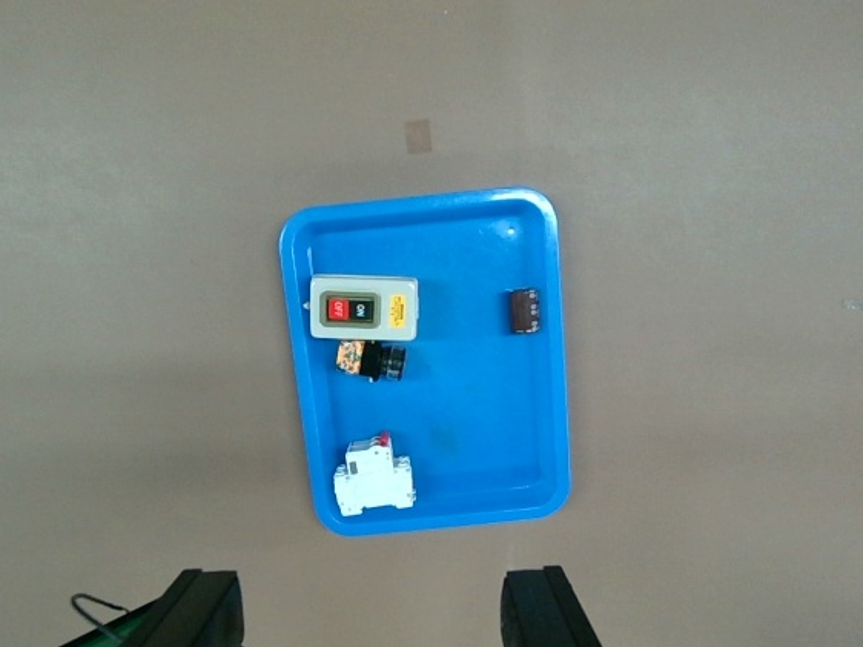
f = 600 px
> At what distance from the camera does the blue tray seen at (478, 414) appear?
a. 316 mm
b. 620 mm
b
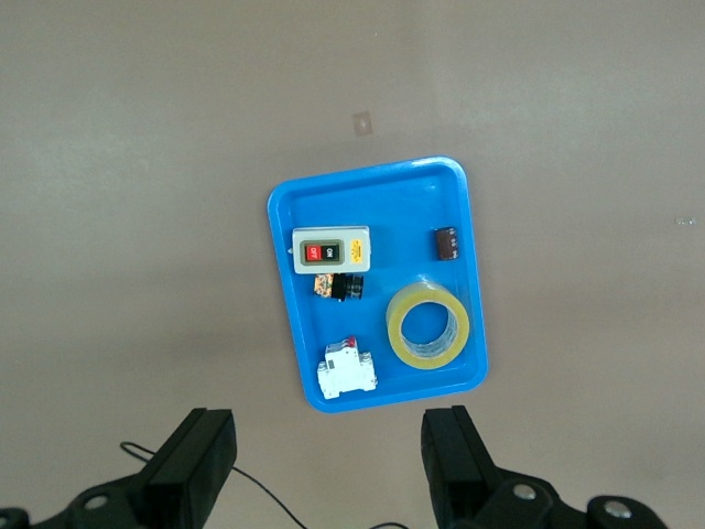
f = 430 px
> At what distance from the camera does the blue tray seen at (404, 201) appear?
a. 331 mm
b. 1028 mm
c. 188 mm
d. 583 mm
d
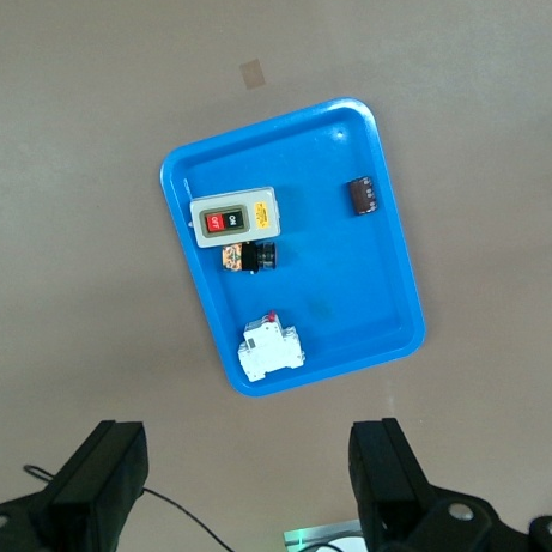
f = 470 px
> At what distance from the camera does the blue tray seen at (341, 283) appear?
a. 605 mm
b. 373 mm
a
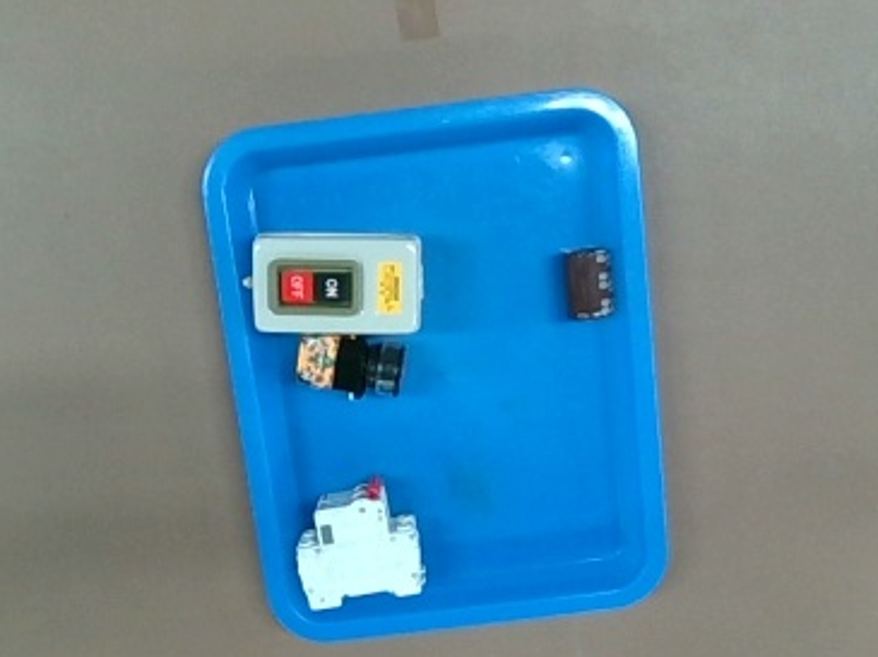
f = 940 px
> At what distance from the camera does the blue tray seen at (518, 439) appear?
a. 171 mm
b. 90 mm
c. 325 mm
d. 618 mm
d
